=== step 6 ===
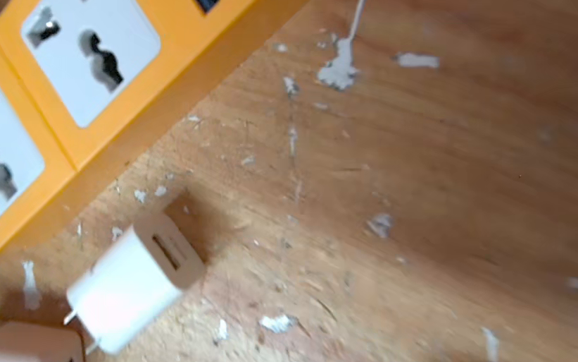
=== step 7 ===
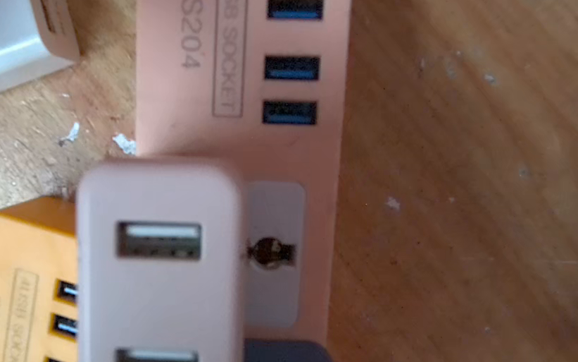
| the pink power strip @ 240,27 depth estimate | 10.7cm |
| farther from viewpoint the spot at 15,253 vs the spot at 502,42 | The spot at 502,42 |
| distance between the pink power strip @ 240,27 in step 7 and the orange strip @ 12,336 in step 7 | 9.5cm |
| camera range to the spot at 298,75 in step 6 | 14.5cm |
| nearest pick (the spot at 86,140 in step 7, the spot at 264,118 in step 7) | The spot at 264,118 in step 7 |
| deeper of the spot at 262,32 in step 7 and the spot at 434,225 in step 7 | The spot at 434,225 in step 7 |
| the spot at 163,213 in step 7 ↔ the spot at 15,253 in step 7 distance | 7.4cm |
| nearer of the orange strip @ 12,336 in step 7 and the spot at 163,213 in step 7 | The spot at 163,213 in step 7 |
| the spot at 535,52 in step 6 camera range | 13.4cm |
